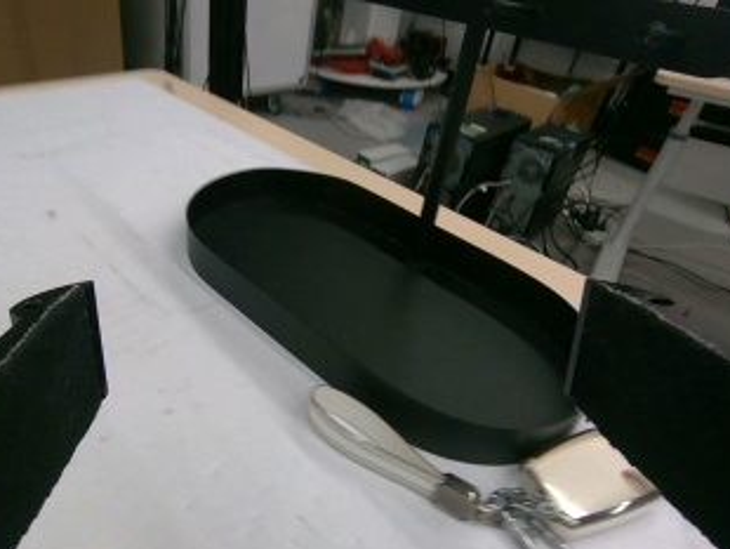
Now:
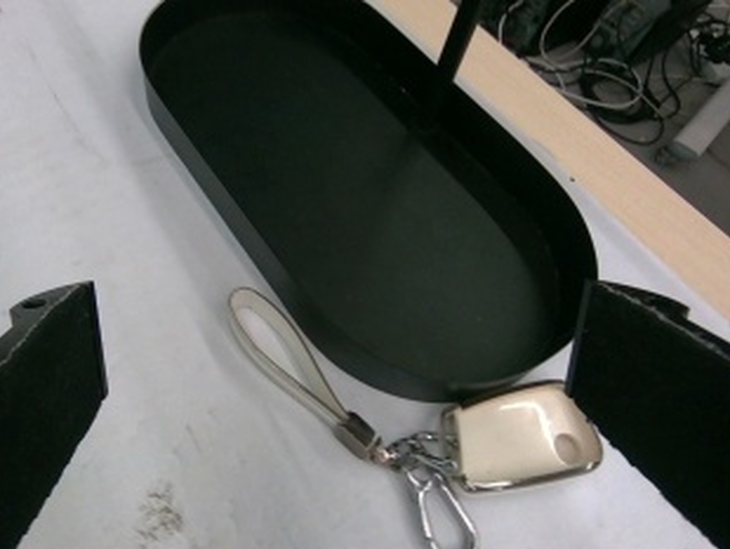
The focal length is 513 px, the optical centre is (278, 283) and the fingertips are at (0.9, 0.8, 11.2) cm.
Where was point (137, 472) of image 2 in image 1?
out of view
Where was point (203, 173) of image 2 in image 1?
[256, 301]
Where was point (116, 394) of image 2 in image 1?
[223, 496]
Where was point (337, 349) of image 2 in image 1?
[412, 423]
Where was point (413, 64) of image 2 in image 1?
[397, 220]
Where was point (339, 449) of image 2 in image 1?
[442, 517]
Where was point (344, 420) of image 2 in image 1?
[443, 480]
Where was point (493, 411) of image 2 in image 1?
[561, 458]
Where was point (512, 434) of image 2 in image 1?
[585, 475]
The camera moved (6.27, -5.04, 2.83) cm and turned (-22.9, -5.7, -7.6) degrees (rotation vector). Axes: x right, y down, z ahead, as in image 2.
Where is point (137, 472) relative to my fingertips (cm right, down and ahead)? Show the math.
Same point in image 1: out of view, so can't triangulate
Estimated depth ≈ 20.2 cm
Right of the camera = (x − centre x) × depth ÷ focal length = (137 − 278) × 20.2 ÷ 513 = -5.6 cm
Down from the camera = (y − centre y) × depth ÷ focal length = (472 − 283) × 20.2 ÷ 513 = 7.4 cm
Offset = (right, down, depth) − fingertips = (-5.6, 7.4, 20.2) − (0.9, 0.8, 11.2) = (-6.5, 6.6, 9.0) cm
If I closed now, would that point be between the fingertips? no
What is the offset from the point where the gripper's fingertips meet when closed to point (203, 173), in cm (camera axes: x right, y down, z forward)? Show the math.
Same point in image 1: (256, 301)
Lens distortion: small
With the camera's turn undone = (256, 301) rotated by (22.9, 5.7, 7.6) degrees = (320, 88)
Parallax in x = 320 − 203 = 117 px
Pixels from centre = 320 − 278 = 42 px
Depth = (focal length × move right − pixels from centre × move ahead) ÷ parallax = (513 × 6.27 − 42 × 2.83) ÷ 117 = (3216.51 − 118.86) ÷ 117 = 3097.65 ÷ 117 = 26.5 cm
Right of the camera = (x − centre x) × depth ÷ focal length = (203 − 278) × 26.5 ÷ 513 = -3.9 cm
Down from the camera = (y − centre y) × depth ÷ focal length = (173 − 283) × 26.5 ÷ 513 = -5.7 cm
Offset = (right, down, depth) − fingertips = (-3.9, -5.7, 26.5) − (0.9, 0.8, 11.2) = (-4.8, -6.5, 15.3) cm
If I closed now, would that point be between the fingertips? no
